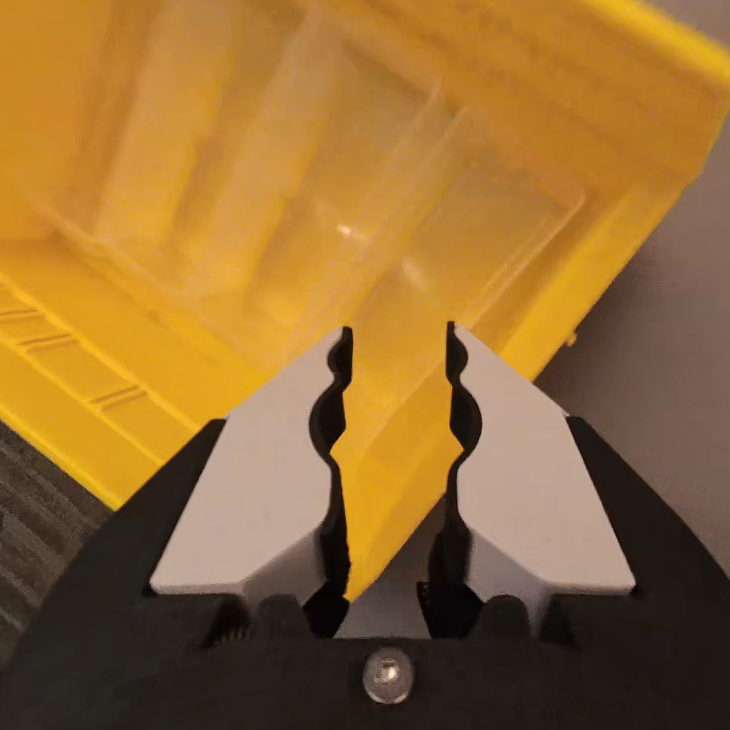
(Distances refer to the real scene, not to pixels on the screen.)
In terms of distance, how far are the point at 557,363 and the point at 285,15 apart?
21.1 centimetres

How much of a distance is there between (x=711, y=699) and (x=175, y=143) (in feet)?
0.973

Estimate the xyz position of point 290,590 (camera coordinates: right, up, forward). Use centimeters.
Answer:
(-1.1, -3.6, 7.1)

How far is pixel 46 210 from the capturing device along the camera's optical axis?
279 mm

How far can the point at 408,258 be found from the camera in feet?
0.719

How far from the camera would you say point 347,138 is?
0.712 ft

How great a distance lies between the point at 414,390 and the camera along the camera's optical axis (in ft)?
0.759

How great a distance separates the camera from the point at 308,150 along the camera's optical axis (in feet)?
0.740

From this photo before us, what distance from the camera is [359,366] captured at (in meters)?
0.241

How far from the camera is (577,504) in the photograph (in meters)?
0.071

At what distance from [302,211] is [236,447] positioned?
0.572 ft

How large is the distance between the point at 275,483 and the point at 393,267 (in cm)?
16.2

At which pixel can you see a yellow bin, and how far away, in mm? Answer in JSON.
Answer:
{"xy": [20, 72], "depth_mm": 233}

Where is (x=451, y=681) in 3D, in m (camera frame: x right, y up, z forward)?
(0.010, -0.036, 0.048)

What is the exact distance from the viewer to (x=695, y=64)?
0.284 ft
